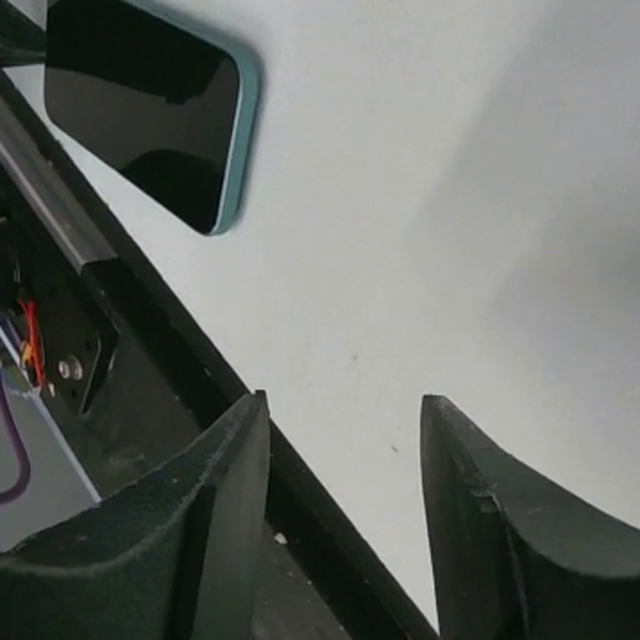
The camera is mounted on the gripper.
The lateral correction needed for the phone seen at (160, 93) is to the left.
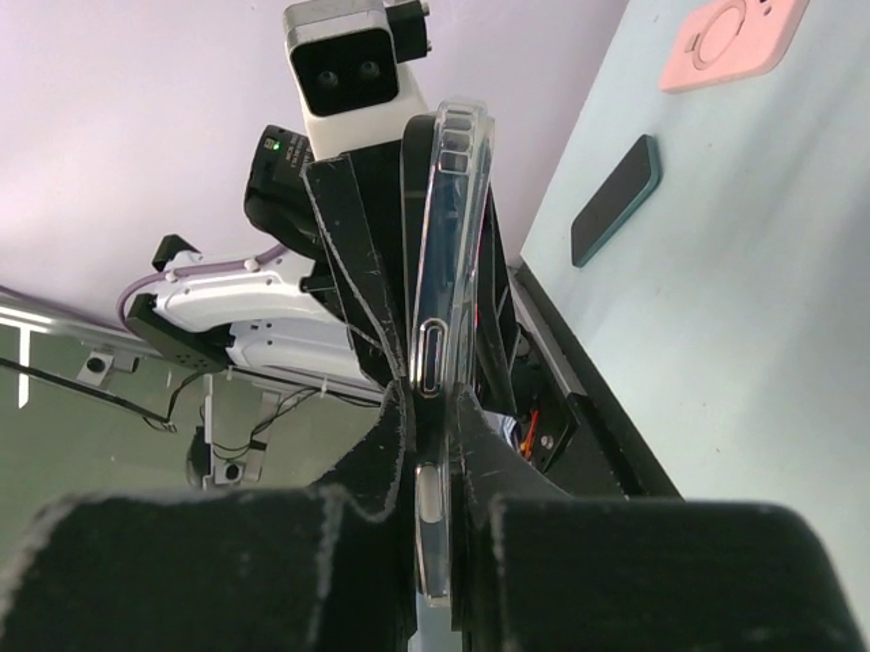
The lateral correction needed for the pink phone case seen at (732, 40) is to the right.
